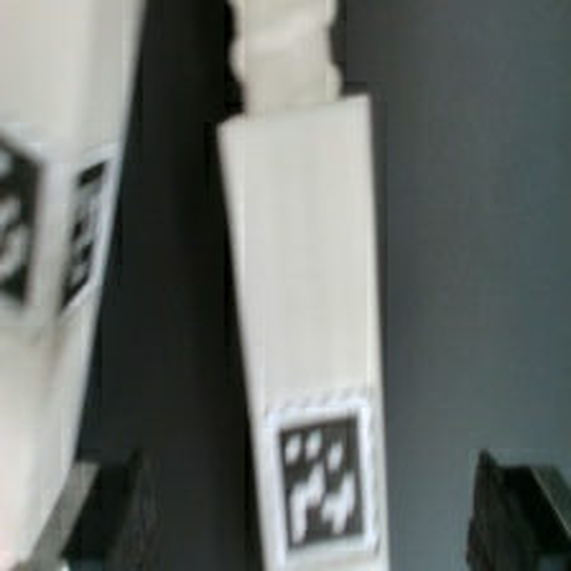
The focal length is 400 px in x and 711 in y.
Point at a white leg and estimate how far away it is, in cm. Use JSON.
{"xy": [302, 256], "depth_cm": 9.6}
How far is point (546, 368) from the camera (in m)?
0.142
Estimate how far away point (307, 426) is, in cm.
10.0
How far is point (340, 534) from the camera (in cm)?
10.4
